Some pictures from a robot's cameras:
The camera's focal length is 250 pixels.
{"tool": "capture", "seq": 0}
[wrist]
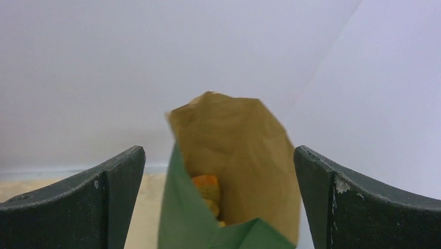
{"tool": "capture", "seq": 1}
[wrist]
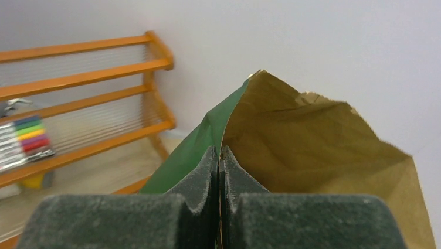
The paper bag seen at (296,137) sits 0.206m from the camera.
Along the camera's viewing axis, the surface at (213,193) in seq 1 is 0.084m out.
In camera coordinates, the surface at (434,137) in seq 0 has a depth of 0.422m.
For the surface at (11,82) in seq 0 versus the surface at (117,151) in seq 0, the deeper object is the surface at (117,151) in seq 0.
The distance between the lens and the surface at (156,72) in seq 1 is 0.601m.
